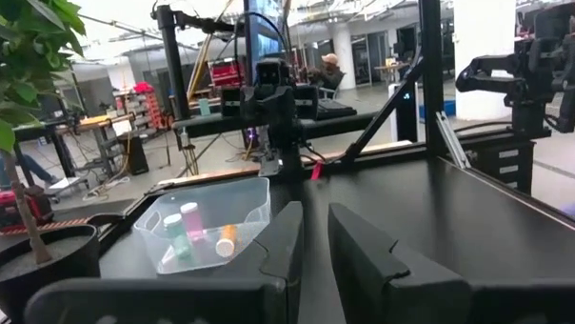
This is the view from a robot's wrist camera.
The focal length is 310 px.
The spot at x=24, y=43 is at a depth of 13 in.
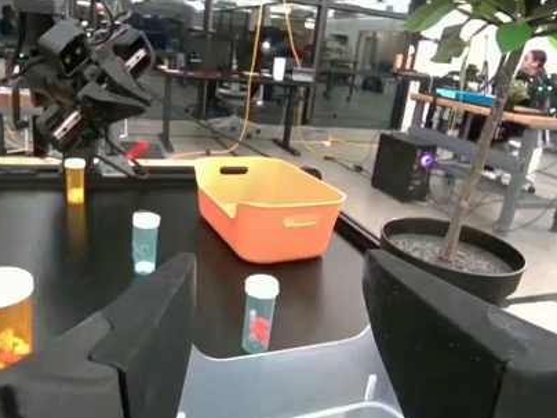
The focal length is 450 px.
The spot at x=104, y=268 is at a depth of 18 in.
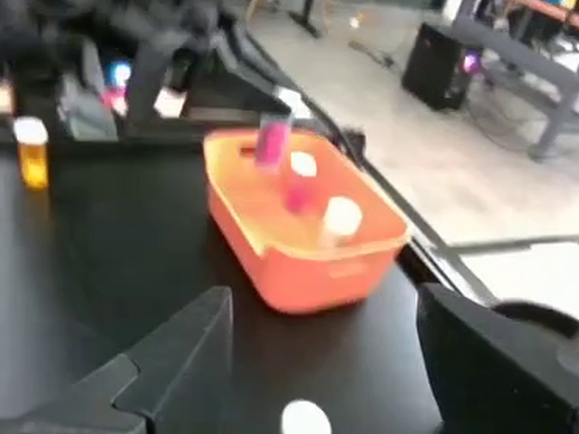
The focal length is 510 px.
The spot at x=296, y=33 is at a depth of 164 in.
